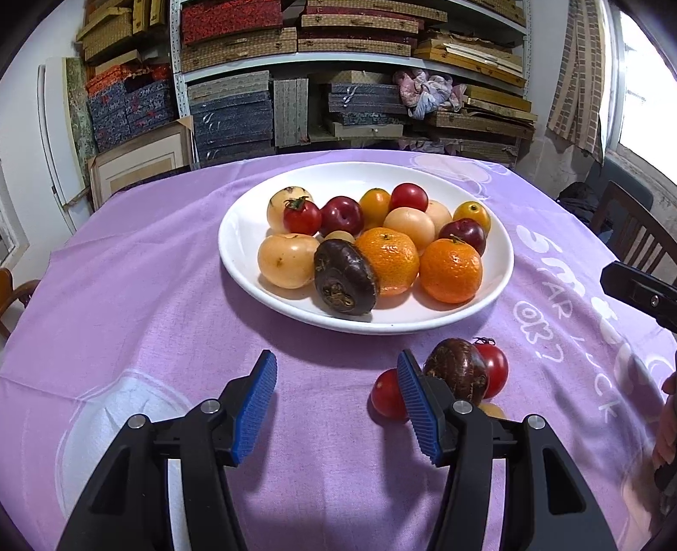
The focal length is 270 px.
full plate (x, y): [500, 270]
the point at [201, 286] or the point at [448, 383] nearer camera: the point at [448, 383]
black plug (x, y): not in this picture
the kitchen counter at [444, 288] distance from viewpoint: can't see any kitchen counter
